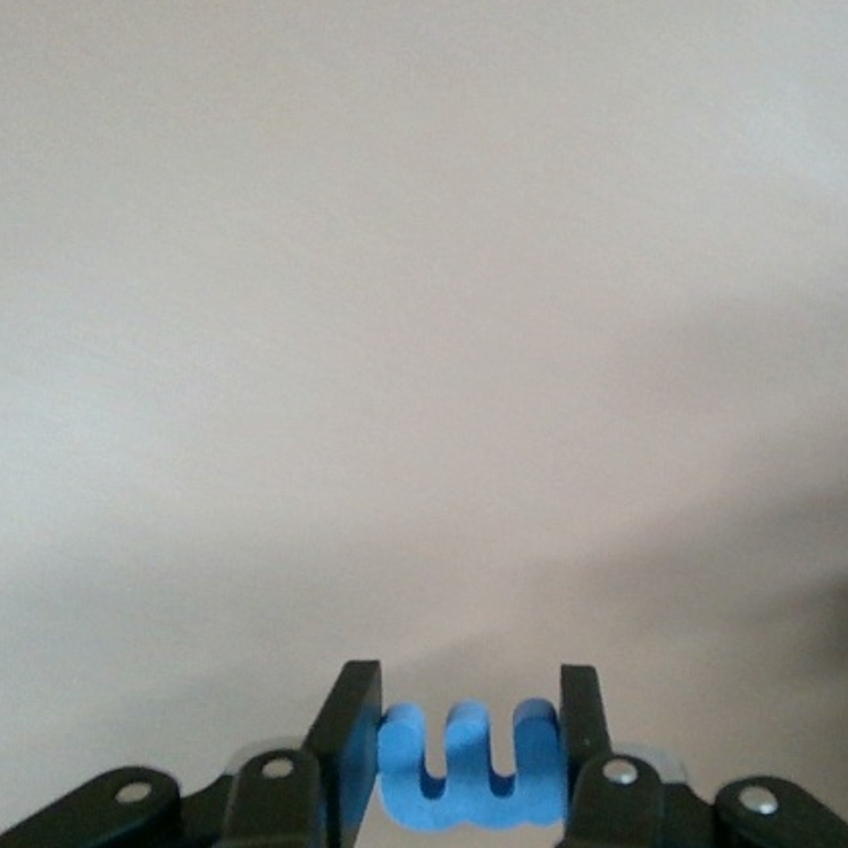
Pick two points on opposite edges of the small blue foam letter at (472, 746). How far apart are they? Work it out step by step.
Real span ≈ 2.3 cm
Edges: (471, 701), (475, 826)
Span in the image = √((475 - 471)² + (826 - 701)²) = 125 px
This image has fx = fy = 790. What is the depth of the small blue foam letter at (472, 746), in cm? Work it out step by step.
Depth = focal length × real span / span in the image = 790 × 2.3 / 125 = 14.5 cm
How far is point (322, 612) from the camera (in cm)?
24.9
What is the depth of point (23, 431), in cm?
24.5
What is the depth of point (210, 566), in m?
0.248
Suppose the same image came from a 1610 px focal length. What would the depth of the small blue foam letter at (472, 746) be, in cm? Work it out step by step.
Depth = focal length × real span / span in the image = 1610 × 2.3 / 125 = 29.6 cm
